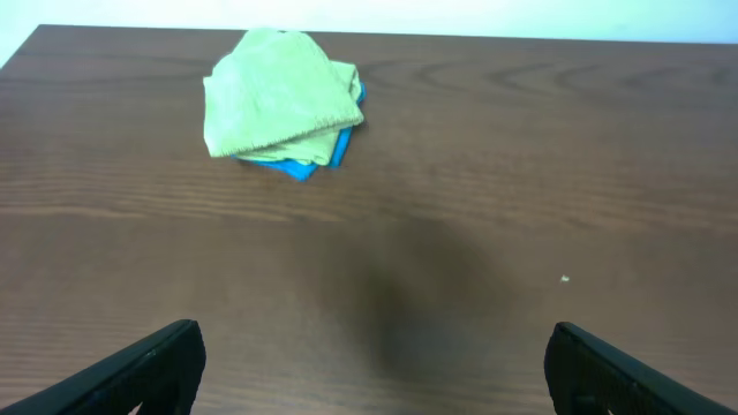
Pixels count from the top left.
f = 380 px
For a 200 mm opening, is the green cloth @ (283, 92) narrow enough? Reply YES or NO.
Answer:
YES
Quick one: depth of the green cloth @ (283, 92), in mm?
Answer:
407 mm
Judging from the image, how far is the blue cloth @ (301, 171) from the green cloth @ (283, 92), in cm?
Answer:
8.8 cm
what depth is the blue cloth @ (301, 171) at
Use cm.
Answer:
43.1 cm
